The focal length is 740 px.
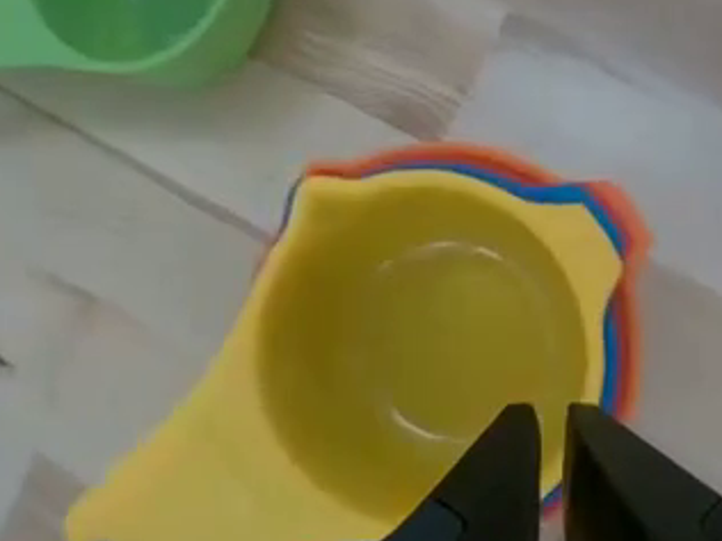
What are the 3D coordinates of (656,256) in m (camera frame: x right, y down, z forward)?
(0.079, -0.004, 0.189)

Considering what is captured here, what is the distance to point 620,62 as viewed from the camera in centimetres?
19.5

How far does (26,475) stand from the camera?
0.814 feet

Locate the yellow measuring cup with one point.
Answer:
(405, 359)

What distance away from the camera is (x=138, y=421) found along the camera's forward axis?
0.236m

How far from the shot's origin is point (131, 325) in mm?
238

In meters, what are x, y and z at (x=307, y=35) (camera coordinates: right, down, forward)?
(-0.014, -0.068, 0.224)

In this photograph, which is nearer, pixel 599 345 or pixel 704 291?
pixel 599 345

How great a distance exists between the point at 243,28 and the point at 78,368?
11.5 cm

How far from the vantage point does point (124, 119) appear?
0.241 meters

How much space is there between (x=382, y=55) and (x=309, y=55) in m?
0.022

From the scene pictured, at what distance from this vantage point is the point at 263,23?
228mm

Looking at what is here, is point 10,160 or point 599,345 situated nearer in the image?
point 599,345

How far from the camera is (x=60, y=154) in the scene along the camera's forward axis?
0.813 ft

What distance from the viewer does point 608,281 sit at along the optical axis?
131 millimetres

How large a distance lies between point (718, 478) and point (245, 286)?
14.4 cm

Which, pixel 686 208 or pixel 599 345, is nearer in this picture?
pixel 599 345

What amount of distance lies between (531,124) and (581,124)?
0.014m
